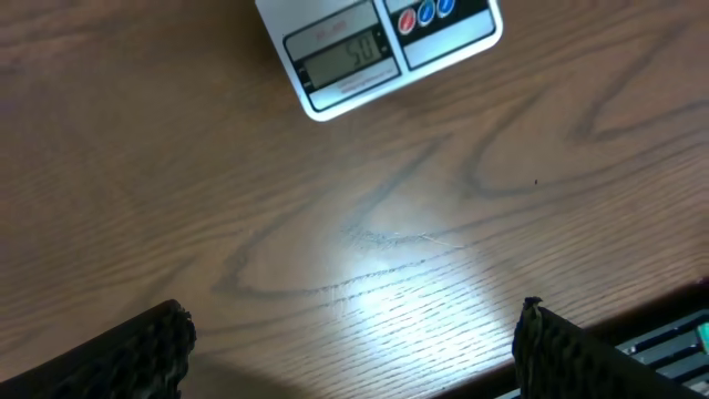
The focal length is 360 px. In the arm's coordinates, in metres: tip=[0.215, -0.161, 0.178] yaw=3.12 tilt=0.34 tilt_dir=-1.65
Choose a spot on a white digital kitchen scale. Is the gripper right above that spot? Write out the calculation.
White digital kitchen scale: pixel (381, 44)
Going straight down, the gripper lands at: (350, 215)
Offset right in the image ≈ 0.019 m
Offset up in the image ≈ 0.122 m
Image right, in the arm's axes = (cos(yaw), sin(yaw)) = (cos(3.12), sin(3.12)) = (-1.000, 0.022)
Image up, in the arm's axes = (-sin(yaw), cos(yaw)) = (-0.022, -1.000)
Move = offset right × image right + offset up × image up = 0.019 × (-1.000, 0.022) + 0.122 × (-0.022, -1.000) = (-0.022, -0.122) m
Goal = tip + move = (0.215, -0.161) + (-0.022, -0.122) = (0.193, -0.283) m
Distance to move = √((-0.022)² + (-0.122)²) = 0.124 m
Lined up (within 0.02 m)? 0.124 ≥ 0.02, so no
